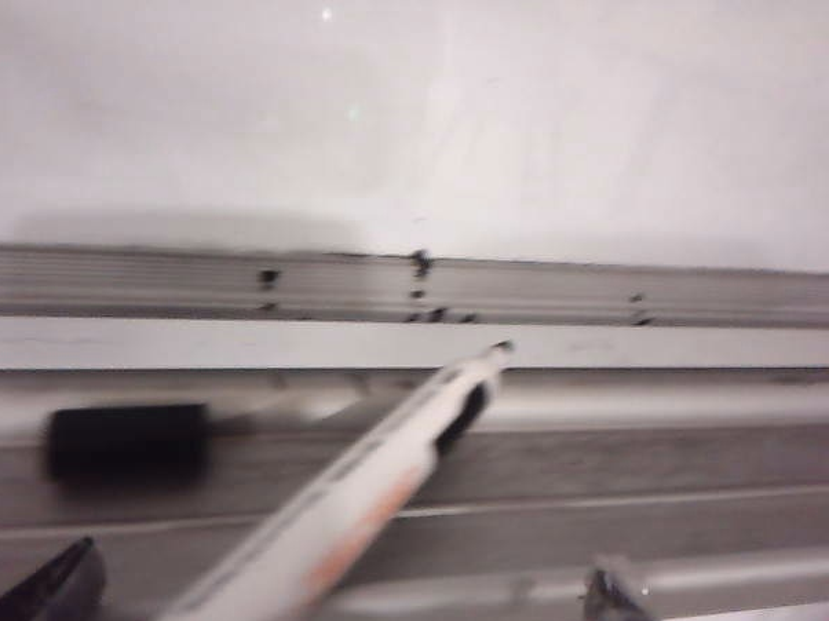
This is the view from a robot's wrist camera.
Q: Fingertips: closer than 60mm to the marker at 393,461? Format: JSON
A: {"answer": true}
